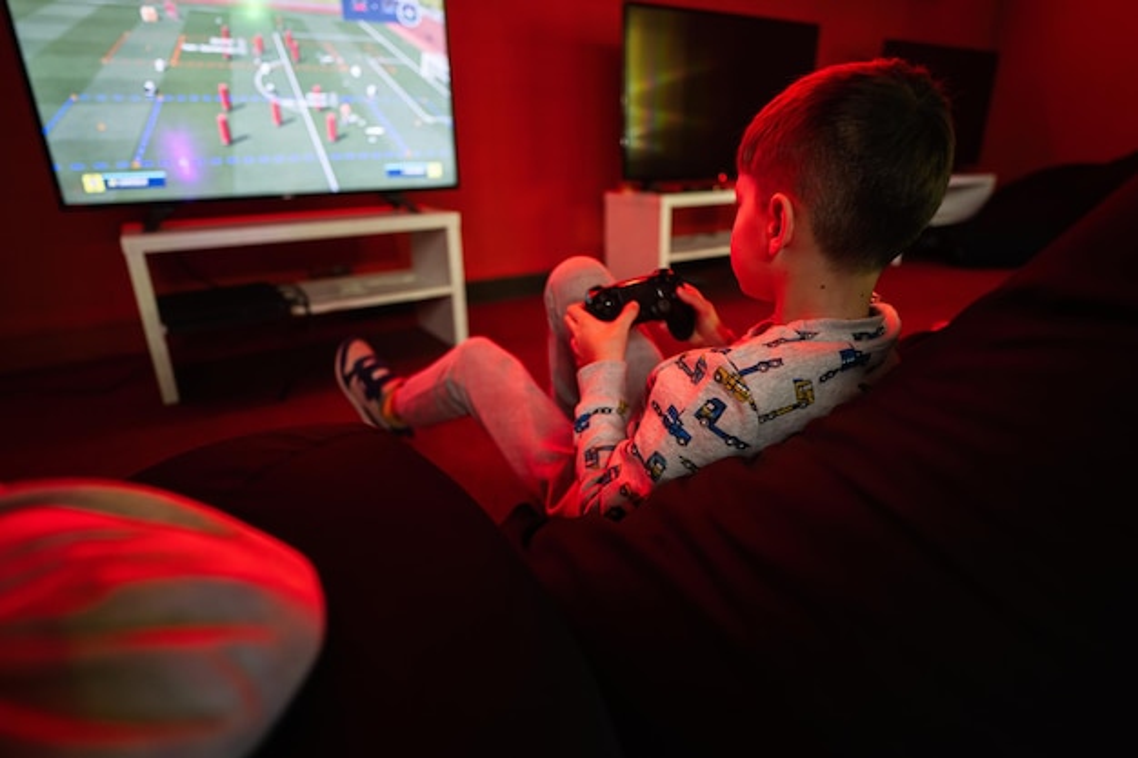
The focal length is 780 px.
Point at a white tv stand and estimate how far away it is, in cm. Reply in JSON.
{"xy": [320, 295], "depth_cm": 208.9}
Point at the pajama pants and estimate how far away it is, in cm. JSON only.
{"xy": [520, 395], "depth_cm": 108.5}
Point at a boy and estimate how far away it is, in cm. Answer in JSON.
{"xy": [718, 388], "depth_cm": 78.7}
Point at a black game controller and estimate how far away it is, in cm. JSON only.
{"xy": [648, 300], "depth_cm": 104.3}
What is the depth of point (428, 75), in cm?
209.8
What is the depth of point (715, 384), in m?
0.789
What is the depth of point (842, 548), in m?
0.604
